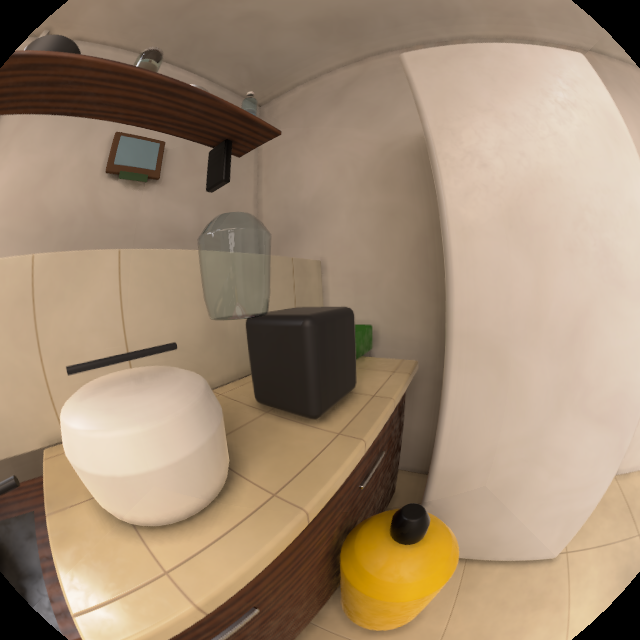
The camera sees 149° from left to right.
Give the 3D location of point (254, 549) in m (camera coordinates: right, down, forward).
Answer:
(-0.097, 0.340, 0.241)

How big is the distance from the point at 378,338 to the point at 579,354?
109.4 centimetres

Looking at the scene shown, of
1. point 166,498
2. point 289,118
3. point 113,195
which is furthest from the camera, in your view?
point 289,118

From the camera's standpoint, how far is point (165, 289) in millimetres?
725

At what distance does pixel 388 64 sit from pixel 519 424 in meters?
2.221

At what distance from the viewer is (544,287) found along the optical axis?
0.464 metres

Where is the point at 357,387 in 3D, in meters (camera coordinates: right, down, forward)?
(0.138, 0.248, 0.870)

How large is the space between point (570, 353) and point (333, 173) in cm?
158.2

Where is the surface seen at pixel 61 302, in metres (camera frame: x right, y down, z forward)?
(-0.730, -0.049, 0.414)

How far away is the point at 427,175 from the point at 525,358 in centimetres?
110.2

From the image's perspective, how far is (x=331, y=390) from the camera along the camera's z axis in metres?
0.683

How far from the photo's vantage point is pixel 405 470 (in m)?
1.428

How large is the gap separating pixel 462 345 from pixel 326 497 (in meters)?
0.531

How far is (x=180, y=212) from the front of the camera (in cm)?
125.3

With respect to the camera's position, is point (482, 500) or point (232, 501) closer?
point (232, 501)

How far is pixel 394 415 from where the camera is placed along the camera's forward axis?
0.963 meters

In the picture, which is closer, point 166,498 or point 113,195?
point 166,498

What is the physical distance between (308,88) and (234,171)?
0.973 metres

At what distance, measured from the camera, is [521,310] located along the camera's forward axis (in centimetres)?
51.1

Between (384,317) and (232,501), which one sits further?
(384,317)

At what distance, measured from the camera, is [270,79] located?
130.5 cm

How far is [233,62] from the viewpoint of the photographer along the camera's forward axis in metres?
1.025

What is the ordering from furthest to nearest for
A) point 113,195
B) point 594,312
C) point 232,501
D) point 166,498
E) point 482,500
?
point 113,195
point 482,500
point 594,312
point 232,501
point 166,498
